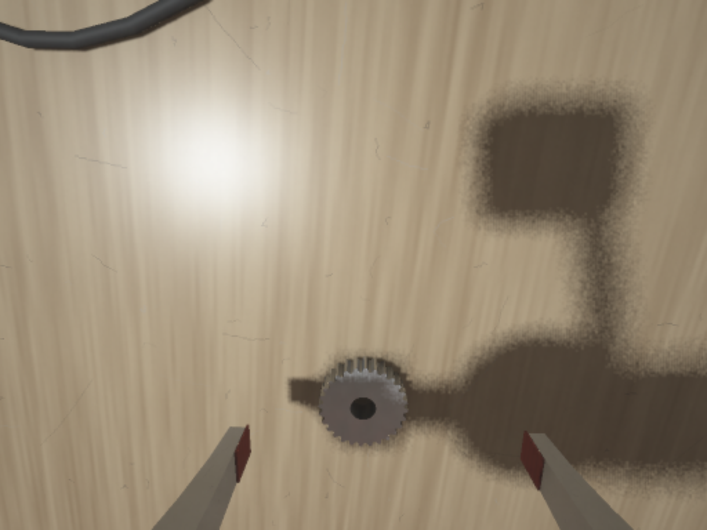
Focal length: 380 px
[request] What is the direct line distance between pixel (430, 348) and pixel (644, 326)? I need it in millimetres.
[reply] The distance is about 92 millimetres.
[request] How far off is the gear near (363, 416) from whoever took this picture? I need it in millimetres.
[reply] Its depth is about 167 millimetres.
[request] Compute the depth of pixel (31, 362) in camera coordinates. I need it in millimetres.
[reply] Its depth is about 173 millimetres.
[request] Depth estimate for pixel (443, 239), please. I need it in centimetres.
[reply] Approximately 15 centimetres.
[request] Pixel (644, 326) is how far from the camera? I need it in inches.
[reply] Roughly 6 inches.
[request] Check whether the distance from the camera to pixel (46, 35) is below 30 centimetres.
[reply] yes
